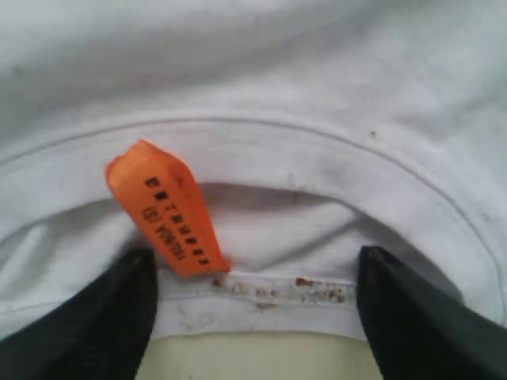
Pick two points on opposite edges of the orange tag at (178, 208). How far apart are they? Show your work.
Real span ≈ 1.8 cm
Endpoints: (145, 235), (201, 191)
Span in pixels = √((201 - 145)² + (235 - 191)²) = 71 px
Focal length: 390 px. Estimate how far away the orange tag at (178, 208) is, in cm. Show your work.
Depth = focal length · real span / span in pixels = 390 · 1.8 / 71 = 9.9 cm
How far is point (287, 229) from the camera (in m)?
0.108
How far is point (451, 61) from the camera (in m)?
0.101
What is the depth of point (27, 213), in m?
0.097
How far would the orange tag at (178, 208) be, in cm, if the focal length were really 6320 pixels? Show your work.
Depth = focal length · real span / span in pixels = 6320 · 1.8 / 71 = 160.2 cm
